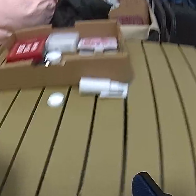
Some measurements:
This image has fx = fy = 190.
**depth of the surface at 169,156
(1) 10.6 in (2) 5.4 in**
1

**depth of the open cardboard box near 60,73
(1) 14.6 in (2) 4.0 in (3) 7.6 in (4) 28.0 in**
1

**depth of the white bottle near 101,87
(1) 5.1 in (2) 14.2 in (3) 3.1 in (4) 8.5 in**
2

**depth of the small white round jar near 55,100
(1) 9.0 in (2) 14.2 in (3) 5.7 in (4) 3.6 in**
2

